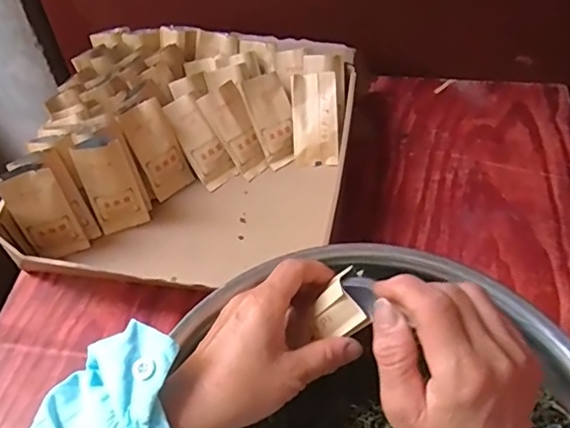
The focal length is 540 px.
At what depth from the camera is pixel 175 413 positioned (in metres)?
0.315

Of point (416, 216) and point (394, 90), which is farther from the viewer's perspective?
point (394, 90)

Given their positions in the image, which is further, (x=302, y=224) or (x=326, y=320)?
(x=302, y=224)

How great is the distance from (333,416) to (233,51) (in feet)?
1.428

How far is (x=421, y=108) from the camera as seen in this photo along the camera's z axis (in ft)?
2.269

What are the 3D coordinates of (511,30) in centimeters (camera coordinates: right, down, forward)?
(31.8, -25.8, 75.7)

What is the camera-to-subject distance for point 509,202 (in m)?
0.594

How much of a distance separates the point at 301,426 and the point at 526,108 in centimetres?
50.5

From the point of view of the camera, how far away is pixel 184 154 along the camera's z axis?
0.616 m

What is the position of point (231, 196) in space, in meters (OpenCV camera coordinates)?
(-0.062, -0.020, 0.617)

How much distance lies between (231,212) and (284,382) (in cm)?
29.8

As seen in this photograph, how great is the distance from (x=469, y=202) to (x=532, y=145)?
12.4 cm

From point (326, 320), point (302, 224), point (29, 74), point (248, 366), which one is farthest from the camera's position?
point (29, 74)

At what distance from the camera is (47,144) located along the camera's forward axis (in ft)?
1.774

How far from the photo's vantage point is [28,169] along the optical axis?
0.512 metres

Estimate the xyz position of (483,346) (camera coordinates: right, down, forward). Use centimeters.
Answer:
(10.1, 6.7, 27.5)

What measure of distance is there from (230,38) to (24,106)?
42.7 cm

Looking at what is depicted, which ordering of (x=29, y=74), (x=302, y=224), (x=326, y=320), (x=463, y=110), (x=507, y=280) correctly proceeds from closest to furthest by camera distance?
(x=326, y=320) → (x=507, y=280) → (x=302, y=224) → (x=463, y=110) → (x=29, y=74)

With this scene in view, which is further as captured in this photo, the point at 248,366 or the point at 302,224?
the point at 302,224

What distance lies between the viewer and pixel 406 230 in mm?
579

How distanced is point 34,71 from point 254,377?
0.694 metres

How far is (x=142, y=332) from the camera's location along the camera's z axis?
322 millimetres

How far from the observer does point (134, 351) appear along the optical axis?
0.317 meters
